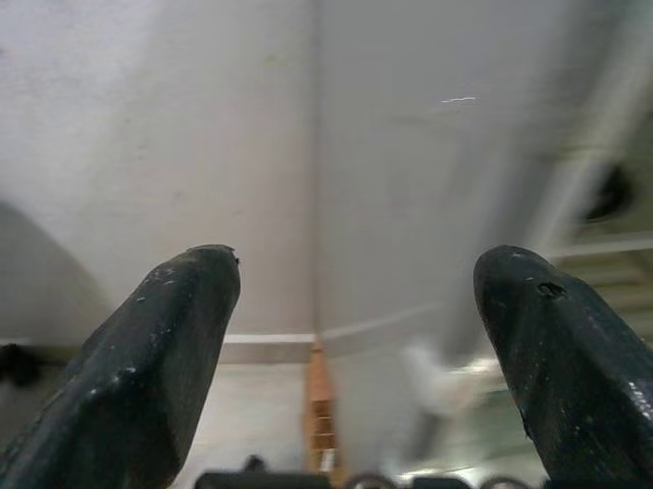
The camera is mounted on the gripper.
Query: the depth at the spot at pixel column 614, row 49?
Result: 11.4 cm
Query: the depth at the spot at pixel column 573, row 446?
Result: 6.6 cm
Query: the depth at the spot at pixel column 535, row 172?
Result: 13.7 cm
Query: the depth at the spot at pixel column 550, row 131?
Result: 12.8 cm
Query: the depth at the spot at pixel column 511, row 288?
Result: 8.5 cm
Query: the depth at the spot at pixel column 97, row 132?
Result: 59.1 cm
